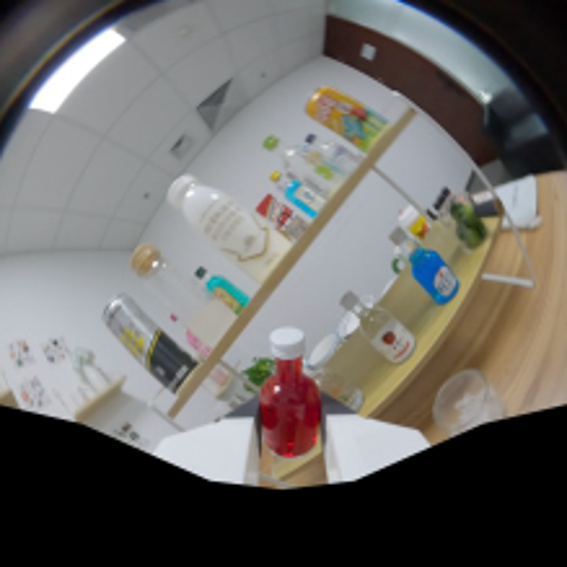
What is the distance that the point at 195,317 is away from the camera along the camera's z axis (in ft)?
0.716

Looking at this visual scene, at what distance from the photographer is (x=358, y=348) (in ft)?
1.072

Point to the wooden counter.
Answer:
(529,319)

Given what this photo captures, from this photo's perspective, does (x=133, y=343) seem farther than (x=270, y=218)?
No

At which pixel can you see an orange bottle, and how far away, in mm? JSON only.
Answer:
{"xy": [345, 115], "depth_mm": 185}

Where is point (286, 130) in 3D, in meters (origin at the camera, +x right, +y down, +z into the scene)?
(0.028, -1.539, 1.898)

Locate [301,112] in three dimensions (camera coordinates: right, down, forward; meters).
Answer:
(0.193, -1.801, 1.864)

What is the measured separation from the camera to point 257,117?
189.8 centimetres

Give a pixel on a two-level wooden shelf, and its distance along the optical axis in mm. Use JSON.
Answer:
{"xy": [317, 229], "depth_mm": 182}

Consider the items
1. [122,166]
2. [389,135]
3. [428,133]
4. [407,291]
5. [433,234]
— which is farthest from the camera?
[428,133]

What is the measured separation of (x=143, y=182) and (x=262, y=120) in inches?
52.84

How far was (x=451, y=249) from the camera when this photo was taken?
25.1cm

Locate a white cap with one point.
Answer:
(288, 340)

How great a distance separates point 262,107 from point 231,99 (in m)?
0.383

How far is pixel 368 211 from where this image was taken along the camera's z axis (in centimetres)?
192.0

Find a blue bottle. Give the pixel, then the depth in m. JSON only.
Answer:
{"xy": [436, 273], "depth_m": 0.194}

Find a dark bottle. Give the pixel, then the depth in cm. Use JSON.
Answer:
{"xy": [148, 343], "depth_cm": 22.4}

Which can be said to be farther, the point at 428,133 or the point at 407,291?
the point at 428,133

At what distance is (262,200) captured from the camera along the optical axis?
192.3cm

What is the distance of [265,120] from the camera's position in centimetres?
189.7

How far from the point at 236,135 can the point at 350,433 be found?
8.180 feet

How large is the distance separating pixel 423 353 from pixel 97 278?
6.351 ft

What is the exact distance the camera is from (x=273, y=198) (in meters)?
1.945
